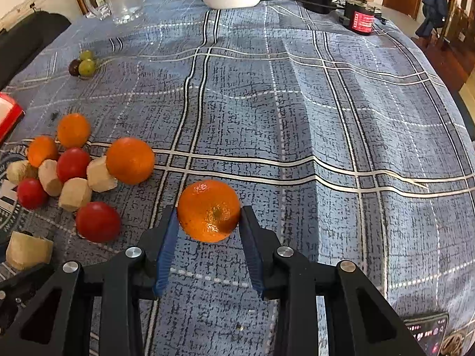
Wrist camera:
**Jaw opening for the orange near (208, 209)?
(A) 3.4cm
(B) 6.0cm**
A

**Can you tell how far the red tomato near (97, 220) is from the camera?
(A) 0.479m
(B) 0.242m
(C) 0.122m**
C

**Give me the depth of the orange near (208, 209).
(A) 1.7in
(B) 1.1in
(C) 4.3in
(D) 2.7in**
C

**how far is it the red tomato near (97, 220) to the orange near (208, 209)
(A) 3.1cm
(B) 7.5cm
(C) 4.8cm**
B

